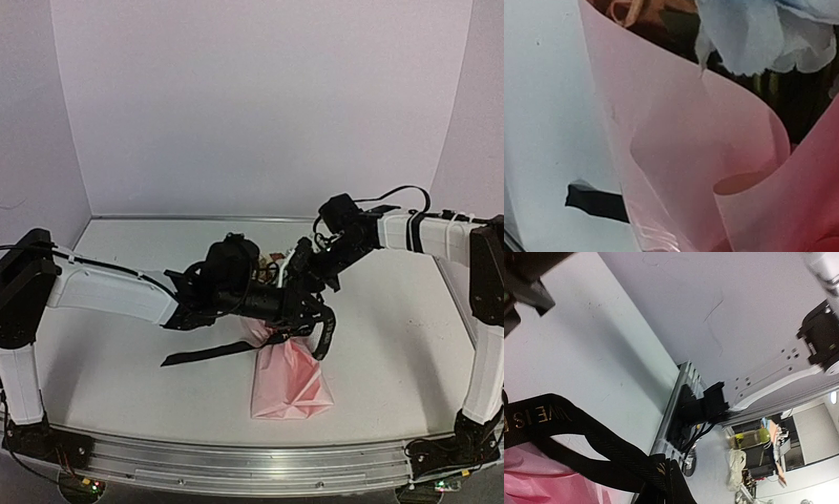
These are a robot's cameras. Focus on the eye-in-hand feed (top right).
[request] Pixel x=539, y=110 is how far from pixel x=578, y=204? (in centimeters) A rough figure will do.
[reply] 10 cm
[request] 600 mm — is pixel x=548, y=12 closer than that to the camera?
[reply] Yes
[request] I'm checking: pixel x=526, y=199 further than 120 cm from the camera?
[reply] No
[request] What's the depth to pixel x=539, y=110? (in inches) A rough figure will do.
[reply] 15 in
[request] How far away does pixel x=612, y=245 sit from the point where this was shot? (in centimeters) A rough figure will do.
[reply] 34 cm
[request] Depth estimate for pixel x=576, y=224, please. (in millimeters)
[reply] 382 mm
